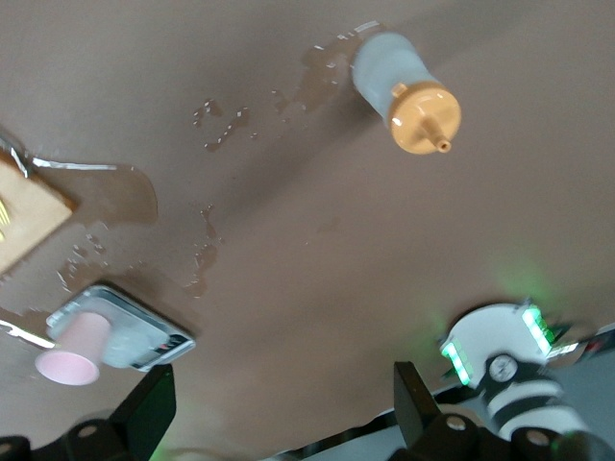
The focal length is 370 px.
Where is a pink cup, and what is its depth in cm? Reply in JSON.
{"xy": [71, 364], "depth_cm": 51.7}
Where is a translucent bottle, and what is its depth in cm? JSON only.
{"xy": [419, 110], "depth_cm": 27.7}
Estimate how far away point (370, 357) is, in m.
0.761
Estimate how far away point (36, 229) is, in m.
0.497
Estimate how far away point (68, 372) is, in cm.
52.3
